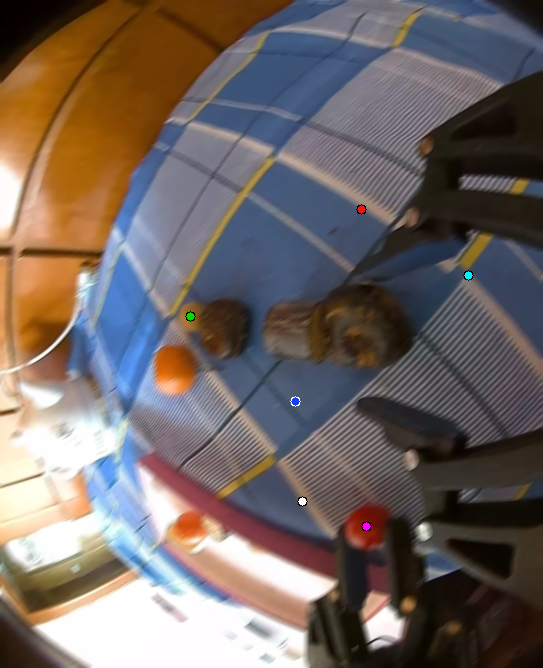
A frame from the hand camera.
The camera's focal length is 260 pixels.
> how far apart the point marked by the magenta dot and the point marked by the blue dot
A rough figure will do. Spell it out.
Ninety-five millimetres
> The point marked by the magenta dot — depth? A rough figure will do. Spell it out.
Ninety-seven millimetres
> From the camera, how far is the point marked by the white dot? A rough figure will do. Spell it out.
One hundred fifty-nine millimetres
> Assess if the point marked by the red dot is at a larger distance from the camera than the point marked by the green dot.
No
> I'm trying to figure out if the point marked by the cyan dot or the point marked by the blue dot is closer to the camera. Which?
The point marked by the cyan dot
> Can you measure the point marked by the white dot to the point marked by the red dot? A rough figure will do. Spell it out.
Two hundred one millimetres
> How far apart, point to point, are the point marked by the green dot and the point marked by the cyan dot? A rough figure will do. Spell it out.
One hundred ninety-two millimetres
